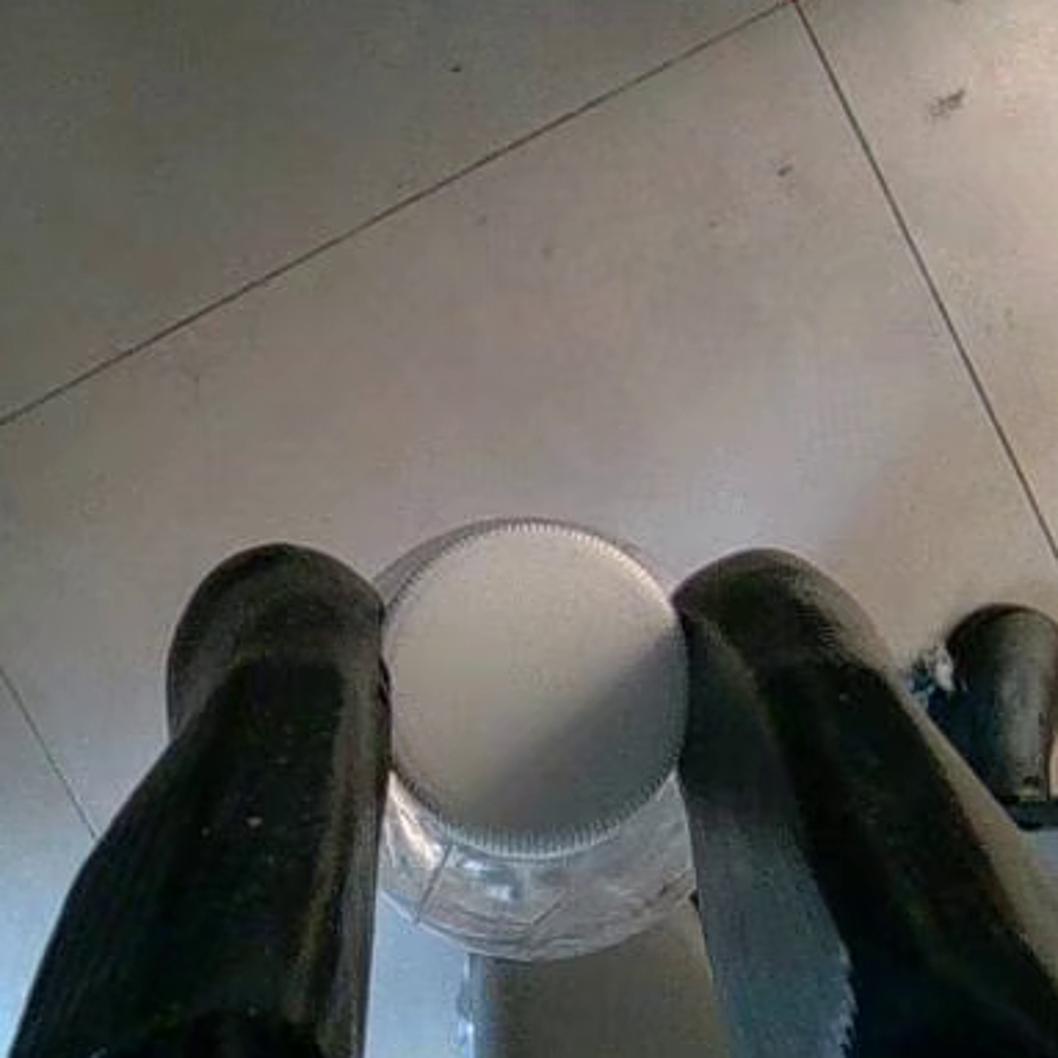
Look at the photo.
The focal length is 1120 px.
The white lid less wide than 1 centimeter? Answer in JSON. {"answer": false}
Depth estimate for the white lid, please. In centimetres, please. Answer in JSON. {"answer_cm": 9.5}
